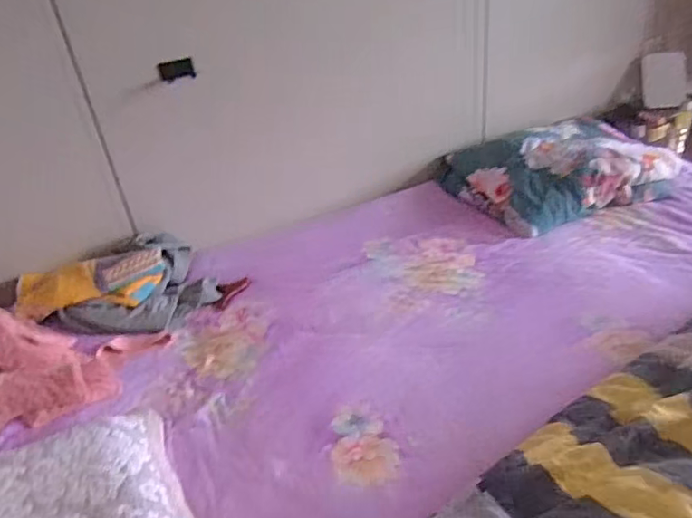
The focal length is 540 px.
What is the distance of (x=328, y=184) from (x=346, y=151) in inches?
4.72

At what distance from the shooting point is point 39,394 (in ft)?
3.648

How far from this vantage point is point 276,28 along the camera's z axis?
1517 millimetres

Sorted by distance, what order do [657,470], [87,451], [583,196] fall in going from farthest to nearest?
[583,196] → [87,451] → [657,470]

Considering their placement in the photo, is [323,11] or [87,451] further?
[323,11]

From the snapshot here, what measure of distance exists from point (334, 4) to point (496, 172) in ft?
2.272

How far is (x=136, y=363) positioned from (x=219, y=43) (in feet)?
2.776

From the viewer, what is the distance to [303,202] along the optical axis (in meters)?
1.725

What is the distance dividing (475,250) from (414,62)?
2.163ft

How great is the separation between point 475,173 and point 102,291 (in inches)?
44.92

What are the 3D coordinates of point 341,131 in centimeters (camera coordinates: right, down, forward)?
(-1.6, -40.5, 172.0)

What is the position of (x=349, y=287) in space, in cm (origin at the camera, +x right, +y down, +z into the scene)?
(0.8, 7.4, 139.9)

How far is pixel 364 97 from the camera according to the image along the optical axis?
1.714m

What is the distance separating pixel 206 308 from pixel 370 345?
0.448 m

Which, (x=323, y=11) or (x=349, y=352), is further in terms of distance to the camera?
(x=323, y=11)

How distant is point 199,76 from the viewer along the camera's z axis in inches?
56.26

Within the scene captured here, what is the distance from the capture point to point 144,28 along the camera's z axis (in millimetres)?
1307

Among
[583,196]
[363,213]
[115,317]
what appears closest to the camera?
[115,317]

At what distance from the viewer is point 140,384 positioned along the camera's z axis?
117.8 cm

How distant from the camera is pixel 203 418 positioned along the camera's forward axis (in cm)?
108.0

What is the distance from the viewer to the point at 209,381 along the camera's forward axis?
1169 mm

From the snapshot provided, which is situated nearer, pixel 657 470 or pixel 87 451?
pixel 657 470

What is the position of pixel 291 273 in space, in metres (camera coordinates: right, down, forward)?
(-0.149, 0.038, 1.469)
